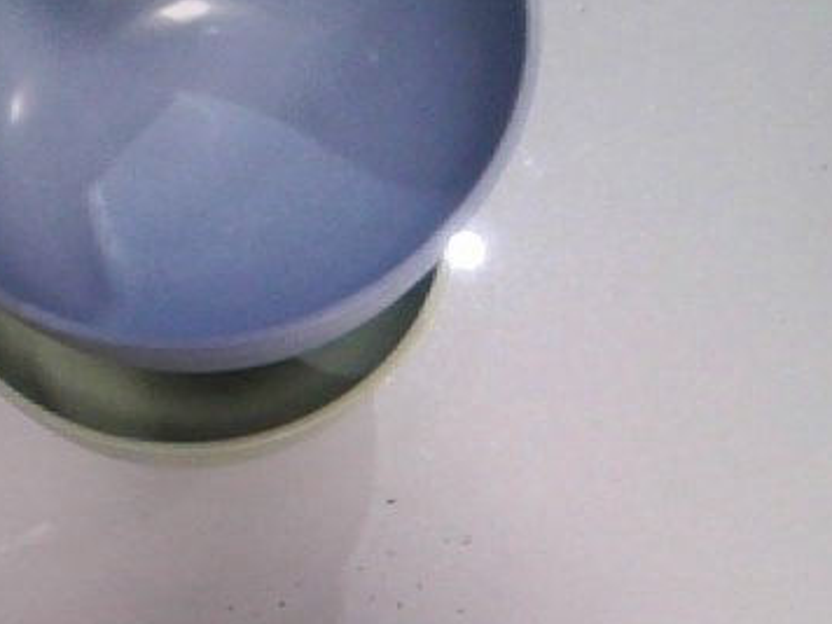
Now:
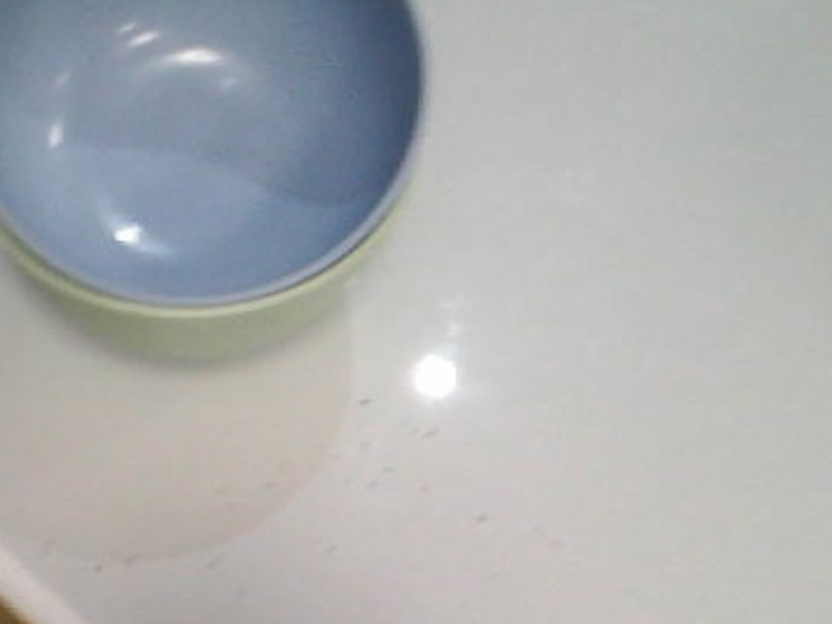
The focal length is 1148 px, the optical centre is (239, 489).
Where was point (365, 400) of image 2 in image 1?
[385, 489]
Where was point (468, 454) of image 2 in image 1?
[498, 555]
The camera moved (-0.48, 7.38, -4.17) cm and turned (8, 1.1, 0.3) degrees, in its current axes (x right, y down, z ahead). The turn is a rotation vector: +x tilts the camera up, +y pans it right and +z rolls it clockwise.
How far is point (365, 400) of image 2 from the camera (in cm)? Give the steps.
In image 1: (385, 489)
Lens distortion: small
Corrected for the turn = (385, 489) rotated by (-8, -1.1, -0.3) degrees = (364, 649)
Parallax in y = 649 - 400 = 249 px
Pixels from centre = 649 - 489 = 160 px
Depth = (focal length × move down - pixels from centre × move ahead) / parallax = (1148 × 7.38 - 160 × (-4.17)) / 249 = (8472.24 - (-667.2)) / 249 = 9139.44 / 249 = 36.7 cm
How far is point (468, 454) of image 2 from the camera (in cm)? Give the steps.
In image 1: (498, 555)
Lens distortion: small
Corrected for the turn = (498, 555) rotated by (-8, -1.1, -0.3) degrees = (480, 716)
Parallax in y = 716 - 454 = 262 px
Pixels from centre = 716 - 489 = 227 px
Depth = (focal length × move down - pixels from centre × move ahead) / parallax = (1148 × 7.38 - 227 × (-4.17)) / 262 = (8472.24 - (-946.59)) / 262 = 9418.83 / 262 = 35.9 cm
